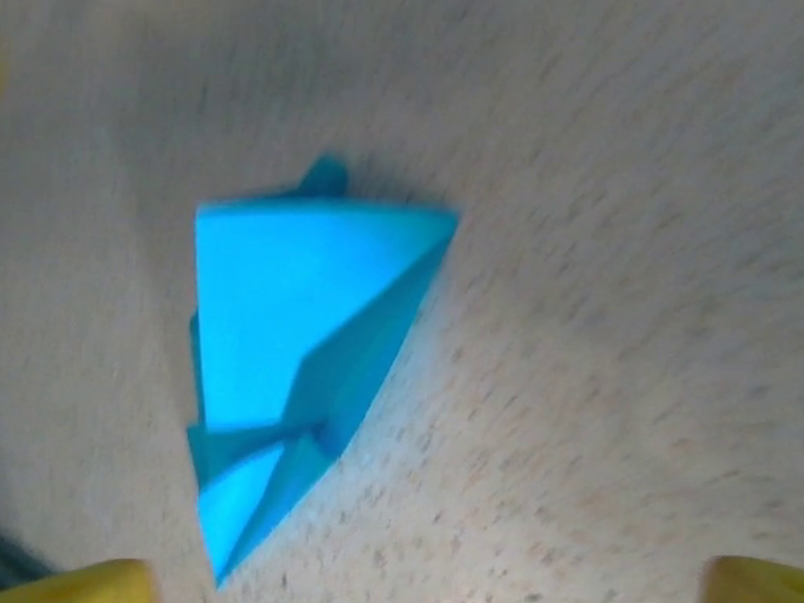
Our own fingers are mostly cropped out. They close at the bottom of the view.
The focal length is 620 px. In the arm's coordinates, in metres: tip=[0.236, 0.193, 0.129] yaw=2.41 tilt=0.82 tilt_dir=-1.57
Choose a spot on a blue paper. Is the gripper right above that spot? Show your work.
Blue paper: at (315, 278)
Spot straight below the gripper: (655, 508)
Offset right in the image ≈ -0.110 m
Offset up in the image ≈ 0.081 m
Image right, in the arm's axes = (cos(yaw), sin(yaw)) = (cos(2.41), sin(2.41)) = (-0.744, 0.668)
Image up, in the arm's axes = (-sin(yaw), cos(yaw)) = (-0.668, -0.744)
Move = offset right × image right + offset up × image up = -0.110 × (-0.744, 0.668) + 0.081 × (-0.668, -0.744) = (0.028, -0.134) m
Target = tip + move = (0.236, 0.193) + (0.028, -0.134) = (0.264, 0.059) m
Distance to move = √(0.028² + (-0.134)²) = 0.137 m
Lined up (within 0.02 m)? 0.137 ≥ 0.02, so no
